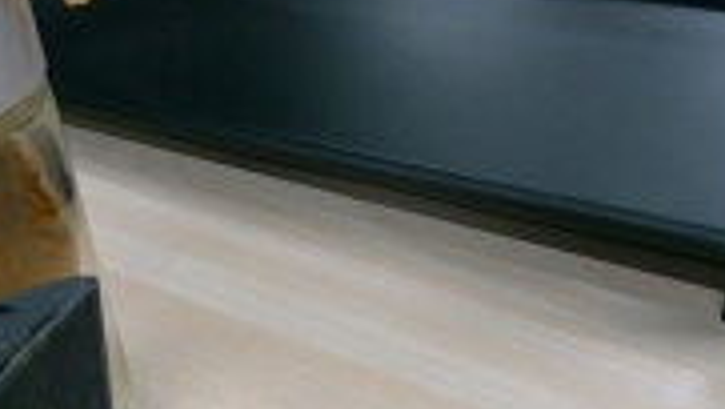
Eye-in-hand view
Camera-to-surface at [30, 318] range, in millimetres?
approx. 83 millimeters
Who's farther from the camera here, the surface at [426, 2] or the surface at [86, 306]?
the surface at [426, 2]
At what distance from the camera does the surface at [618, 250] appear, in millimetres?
approx. 288 millimeters
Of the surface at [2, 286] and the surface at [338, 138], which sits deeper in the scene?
the surface at [338, 138]
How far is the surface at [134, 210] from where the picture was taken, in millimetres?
approx. 337 millimeters
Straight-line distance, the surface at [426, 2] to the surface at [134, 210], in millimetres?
approx. 241 millimeters
